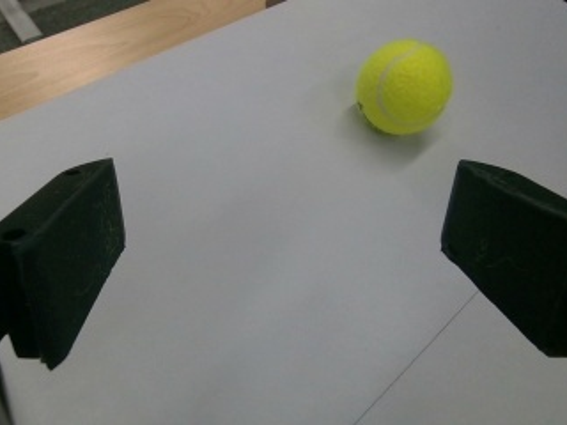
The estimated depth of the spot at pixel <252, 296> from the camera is 221 millimeters.
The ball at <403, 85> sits 259 millimeters from the camera.
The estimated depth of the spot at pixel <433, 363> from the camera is 218 millimeters.
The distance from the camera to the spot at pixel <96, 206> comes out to 83 millimeters.
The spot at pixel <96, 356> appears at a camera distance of 194 millimeters.
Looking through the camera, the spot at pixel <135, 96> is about 292 millimeters away.
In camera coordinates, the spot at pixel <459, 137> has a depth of 315 millimeters.
